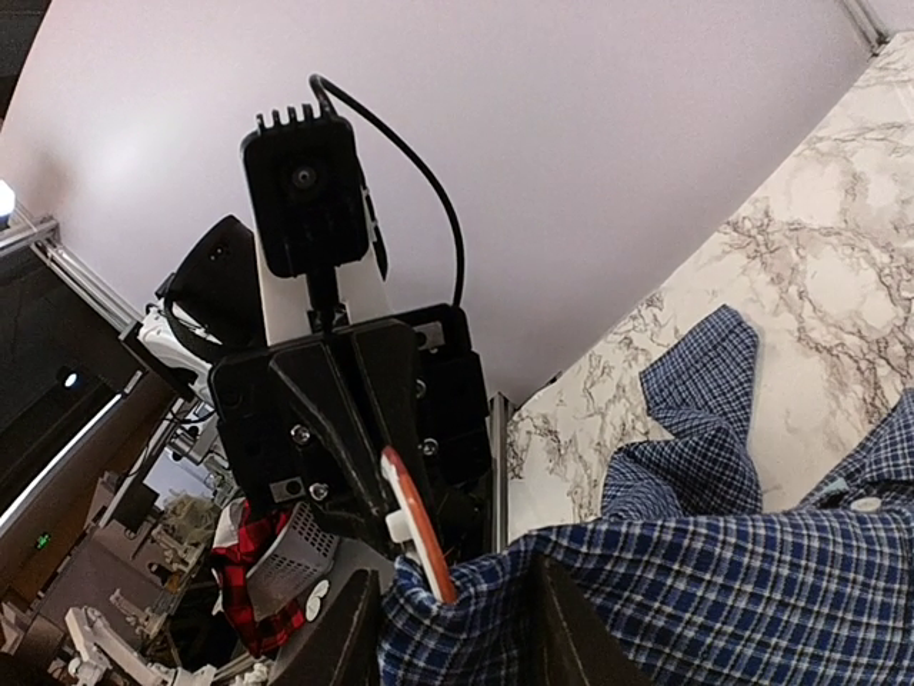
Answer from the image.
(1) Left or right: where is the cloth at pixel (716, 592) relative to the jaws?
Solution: right
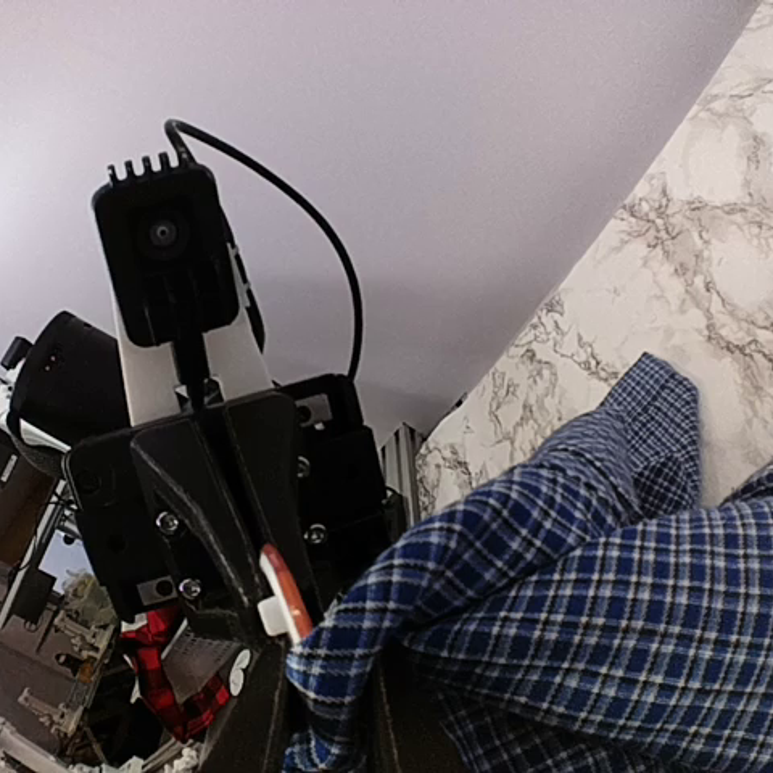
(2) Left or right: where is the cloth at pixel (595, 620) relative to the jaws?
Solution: right
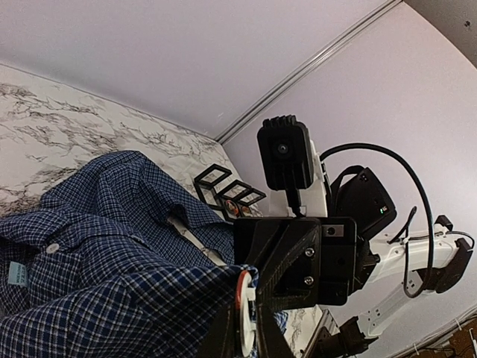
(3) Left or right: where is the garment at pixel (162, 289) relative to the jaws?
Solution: left
